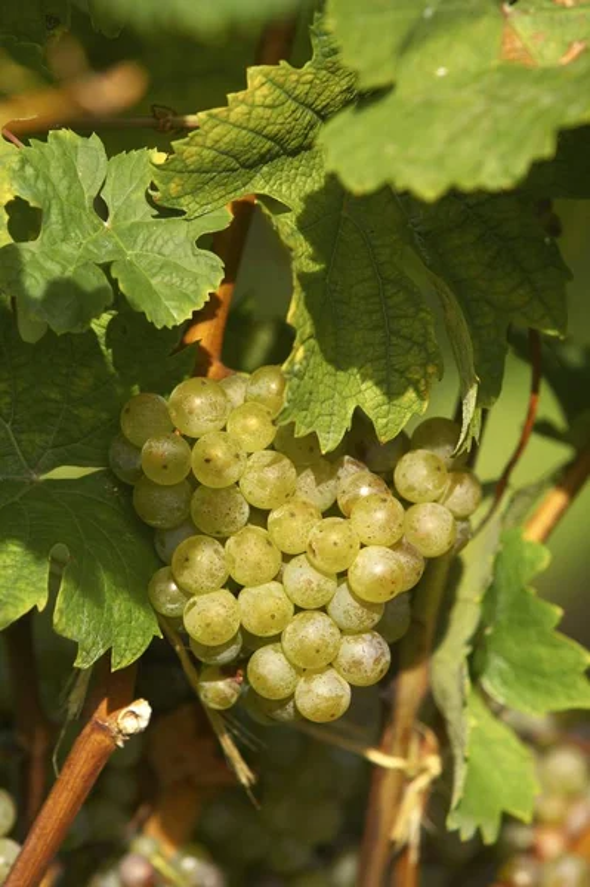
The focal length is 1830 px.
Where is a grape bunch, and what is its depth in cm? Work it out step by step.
Location: (284, 538)
Endpoints: (133, 396), (391, 642)
Apparent span = √((391 - 133)² + (642 - 396)²) = 356 px
Actual span ≈ 9.1 cm
Distance from the camera = focal length × actual span / apparent span = 1830 × 9.1 / 356 = 46.8 cm
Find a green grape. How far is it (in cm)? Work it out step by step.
Location: (333, 544)
Endpoints: (323, 571), (342, 518)
Apparent span = √((342 - 323)² + (571 - 518)²) = 56 px
Actual span ≈ 1.4 cm
Distance from the camera = focal length × actual span / apparent span = 1830 × 1.4 / 56 = 45.8 cm
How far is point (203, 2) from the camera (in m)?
0.469
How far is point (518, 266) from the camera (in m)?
0.488
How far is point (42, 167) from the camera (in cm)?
45.7
